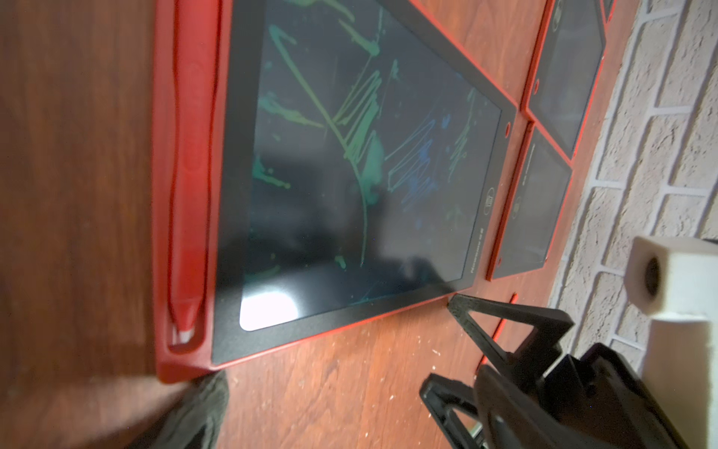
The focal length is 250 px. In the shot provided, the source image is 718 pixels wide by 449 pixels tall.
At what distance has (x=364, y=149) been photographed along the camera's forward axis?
10.8 centimetres

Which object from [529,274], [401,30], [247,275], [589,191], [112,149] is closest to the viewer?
[112,149]

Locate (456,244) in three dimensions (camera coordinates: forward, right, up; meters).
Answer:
(0.179, 0.072, -0.010)

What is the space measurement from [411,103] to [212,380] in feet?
0.44

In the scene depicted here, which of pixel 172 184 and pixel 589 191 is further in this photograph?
pixel 589 191

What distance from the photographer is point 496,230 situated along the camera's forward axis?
223mm

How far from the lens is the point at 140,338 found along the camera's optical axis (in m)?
0.07

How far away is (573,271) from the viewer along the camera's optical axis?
49.9 centimetres

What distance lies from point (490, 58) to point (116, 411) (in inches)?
9.04

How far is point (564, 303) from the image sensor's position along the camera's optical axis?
0.51 meters

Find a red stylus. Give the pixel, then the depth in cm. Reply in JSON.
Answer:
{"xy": [187, 195], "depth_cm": 6.9}

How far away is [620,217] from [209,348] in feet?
2.11

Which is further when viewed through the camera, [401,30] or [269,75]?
[401,30]

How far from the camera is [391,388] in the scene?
169 mm

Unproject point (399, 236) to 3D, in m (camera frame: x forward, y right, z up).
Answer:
(0.136, 0.024, -0.003)

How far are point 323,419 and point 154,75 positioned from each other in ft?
0.49

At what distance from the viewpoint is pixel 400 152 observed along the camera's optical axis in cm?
12.3

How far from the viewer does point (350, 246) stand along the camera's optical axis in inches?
4.48
